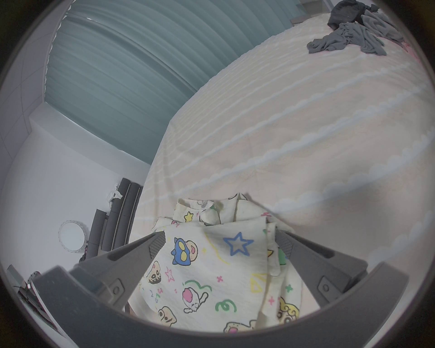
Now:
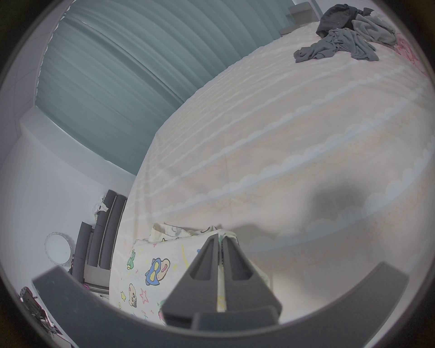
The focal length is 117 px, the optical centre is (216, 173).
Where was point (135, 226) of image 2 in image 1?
[156, 206]
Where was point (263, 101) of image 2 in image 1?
[281, 88]
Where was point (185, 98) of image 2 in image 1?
[198, 87]
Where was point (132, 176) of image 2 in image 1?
[146, 164]
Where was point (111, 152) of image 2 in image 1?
[124, 142]
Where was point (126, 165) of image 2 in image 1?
[139, 154]
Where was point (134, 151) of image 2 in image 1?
[146, 140]
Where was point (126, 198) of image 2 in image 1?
[140, 185]
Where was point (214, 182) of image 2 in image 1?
[239, 157]
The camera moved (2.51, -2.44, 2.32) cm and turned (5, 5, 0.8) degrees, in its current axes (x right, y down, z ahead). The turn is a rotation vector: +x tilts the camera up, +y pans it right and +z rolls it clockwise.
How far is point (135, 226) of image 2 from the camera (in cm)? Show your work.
In image 1: (156, 206)
Lens distortion: too large to triangulate
Depth ≈ 31.3 cm
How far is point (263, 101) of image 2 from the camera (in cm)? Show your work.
In image 1: (281, 88)
Lens distortion: too large to triangulate
Depth ≈ 21.1 cm
